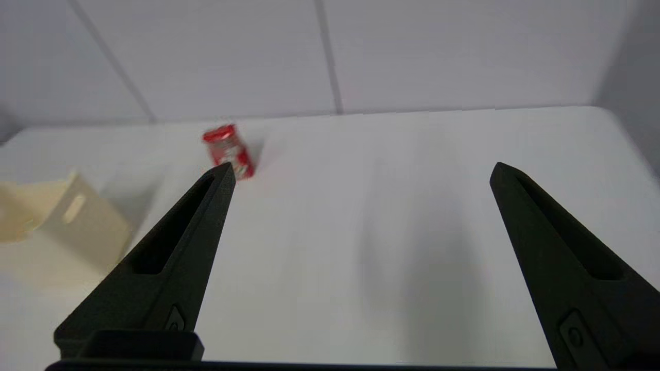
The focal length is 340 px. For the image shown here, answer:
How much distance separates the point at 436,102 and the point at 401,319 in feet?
1.254

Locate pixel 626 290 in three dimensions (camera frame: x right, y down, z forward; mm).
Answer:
(77, 22, 73)

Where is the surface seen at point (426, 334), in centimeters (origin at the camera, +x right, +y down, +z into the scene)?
(13.1, 14.3, 33.6)

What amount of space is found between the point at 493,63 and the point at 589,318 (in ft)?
1.782

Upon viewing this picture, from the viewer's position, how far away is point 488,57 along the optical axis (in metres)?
0.497

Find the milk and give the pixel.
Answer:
(227, 149)

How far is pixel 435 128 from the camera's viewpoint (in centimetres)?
56.5

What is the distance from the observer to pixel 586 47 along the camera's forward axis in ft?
1.529

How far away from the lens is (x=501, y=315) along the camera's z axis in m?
0.334

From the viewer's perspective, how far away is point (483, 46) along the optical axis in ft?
1.594

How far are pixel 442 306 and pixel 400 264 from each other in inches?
2.70

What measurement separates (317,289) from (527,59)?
0.473m

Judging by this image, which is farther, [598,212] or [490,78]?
[490,78]

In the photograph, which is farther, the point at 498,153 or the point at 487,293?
the point at 498,153

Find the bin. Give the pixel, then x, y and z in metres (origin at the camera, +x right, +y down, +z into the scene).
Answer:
(56, 226), at (-0.285, 0.035, 0.372)

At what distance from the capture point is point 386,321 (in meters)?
0.353

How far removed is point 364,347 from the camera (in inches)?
13.34

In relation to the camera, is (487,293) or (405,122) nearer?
(487,293)

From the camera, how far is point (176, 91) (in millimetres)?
620
